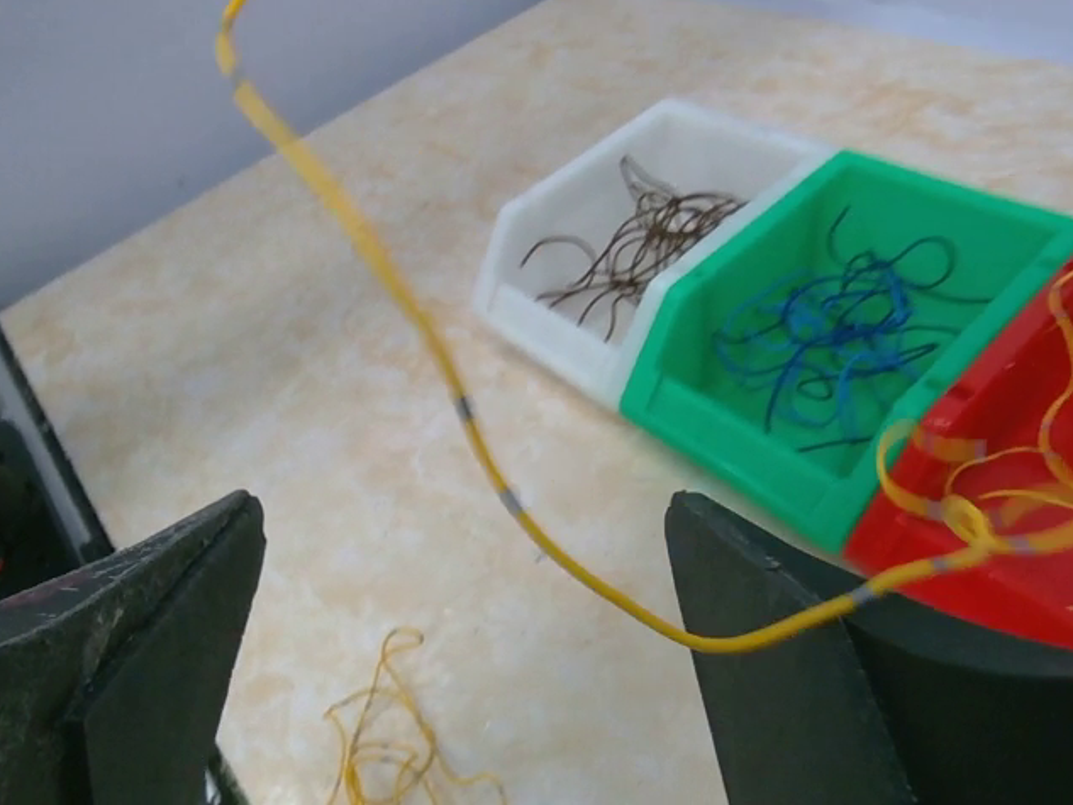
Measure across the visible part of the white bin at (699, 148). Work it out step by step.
Real span ≈ 18.7 cm
Opposite edges: (522, 352), (723, 115)
Apparent span = √((723 - 522)² + (352 - 115)²) = 311 px
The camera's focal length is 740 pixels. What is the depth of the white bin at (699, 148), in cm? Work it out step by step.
Distance = focal length × real span / apparent span = 740 × 18.7 / 311 = 44.5 cm
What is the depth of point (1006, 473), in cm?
32.5
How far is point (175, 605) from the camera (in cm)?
10.5
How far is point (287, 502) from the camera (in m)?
0.41
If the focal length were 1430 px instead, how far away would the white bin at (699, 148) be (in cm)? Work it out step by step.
Distance = focal length × real span / apparent span = 1430 × 18.7 / 311 = 86.0 cm
